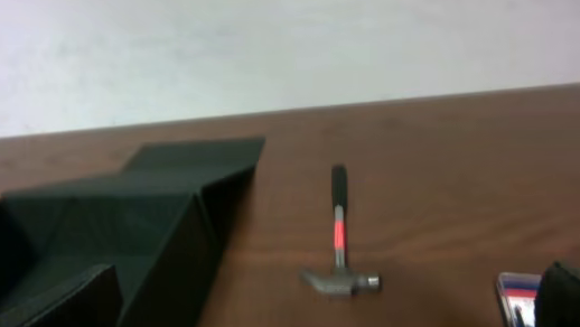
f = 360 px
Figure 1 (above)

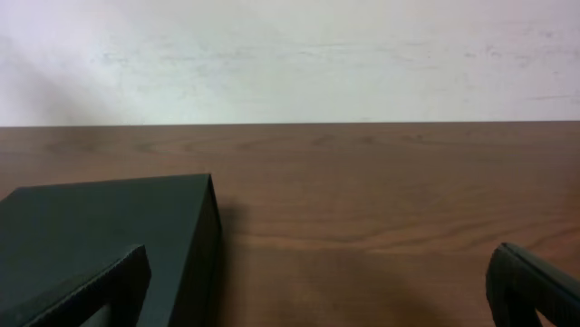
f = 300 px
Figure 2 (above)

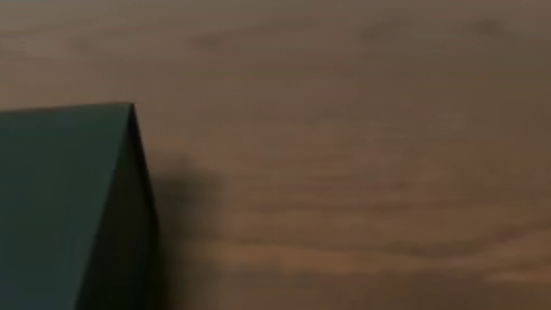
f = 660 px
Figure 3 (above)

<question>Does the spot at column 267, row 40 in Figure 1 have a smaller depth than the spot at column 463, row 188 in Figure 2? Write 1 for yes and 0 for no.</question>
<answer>0</answer>
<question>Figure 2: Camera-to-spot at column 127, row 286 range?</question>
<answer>8.4 centimeters.</answer>
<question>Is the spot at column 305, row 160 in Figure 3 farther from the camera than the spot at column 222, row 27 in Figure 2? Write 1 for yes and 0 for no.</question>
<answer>0</answer>
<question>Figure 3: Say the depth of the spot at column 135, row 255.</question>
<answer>30.4 centimeters.</answer>
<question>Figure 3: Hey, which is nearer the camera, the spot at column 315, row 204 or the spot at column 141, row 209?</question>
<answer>The spot at column 141, row 209.</answer>
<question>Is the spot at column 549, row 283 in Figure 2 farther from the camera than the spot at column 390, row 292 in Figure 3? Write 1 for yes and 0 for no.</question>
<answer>0</answer>
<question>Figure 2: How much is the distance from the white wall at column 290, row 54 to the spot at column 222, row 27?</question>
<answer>13.3 centimeters.</answer>
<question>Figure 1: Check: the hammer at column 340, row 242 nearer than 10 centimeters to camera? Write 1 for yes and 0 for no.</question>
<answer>0</answer>
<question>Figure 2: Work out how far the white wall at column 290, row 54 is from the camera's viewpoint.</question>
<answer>54.9 centimeters.</answer>
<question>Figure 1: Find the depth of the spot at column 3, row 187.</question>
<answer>51.7 centimeters.</answer>
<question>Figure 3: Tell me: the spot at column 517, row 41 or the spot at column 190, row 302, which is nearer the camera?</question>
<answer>The spot at column 190, row 302.</answer>
